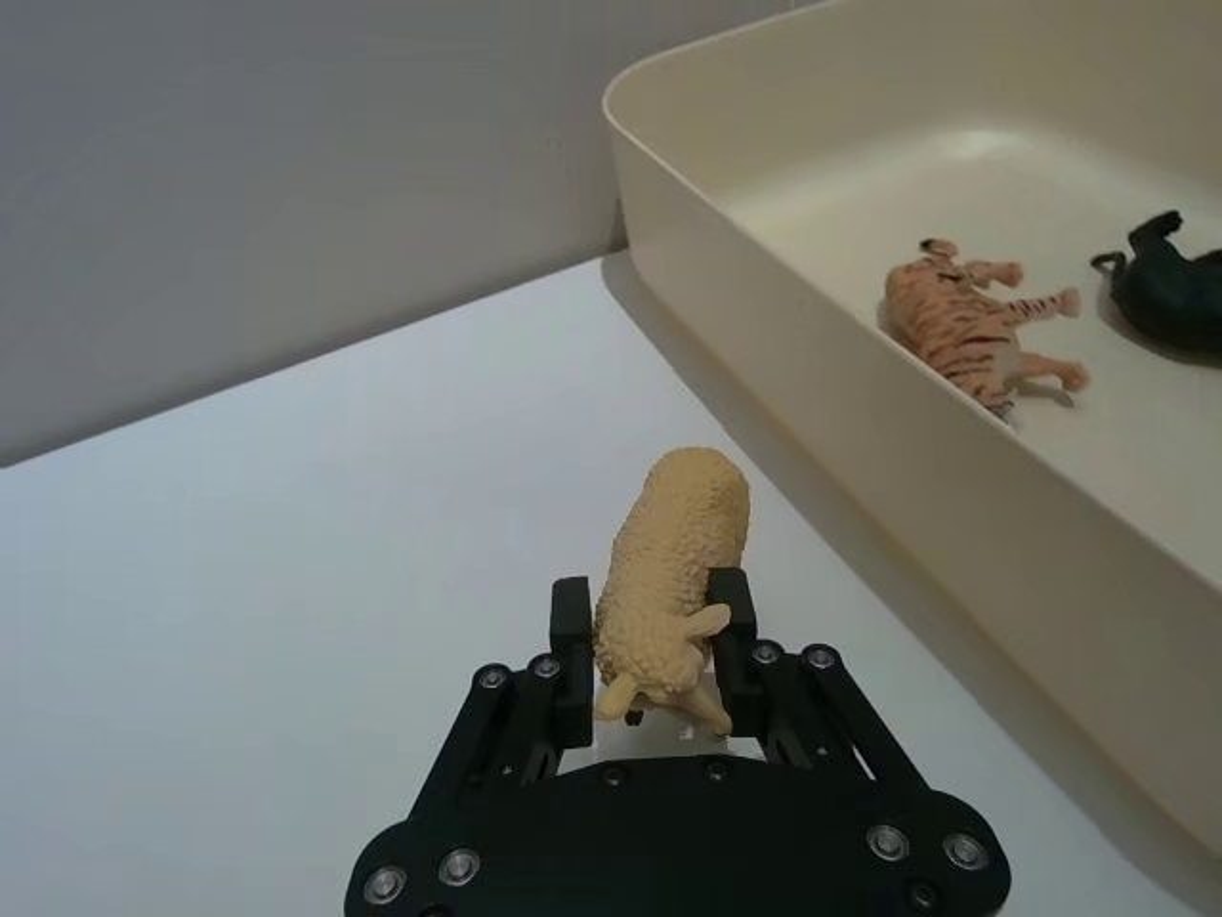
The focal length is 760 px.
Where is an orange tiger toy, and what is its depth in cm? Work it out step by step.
Location: (961, 329)
Endpoints: (886, 282), (1089, 377)
Size in pixels = √((1089 − 886)² + (377 − 282)²) = 224 px
Real size ≈ 7.4 cm
Depth = focal length × real size ÷ size in pixels = 760 × 7.4 ÷ 224 = 25.1 cm
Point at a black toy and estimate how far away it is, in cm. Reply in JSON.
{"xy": [1169, 295], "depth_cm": 25.6}
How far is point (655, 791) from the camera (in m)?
0.12
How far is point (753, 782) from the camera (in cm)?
11.6
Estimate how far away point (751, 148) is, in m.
0.33
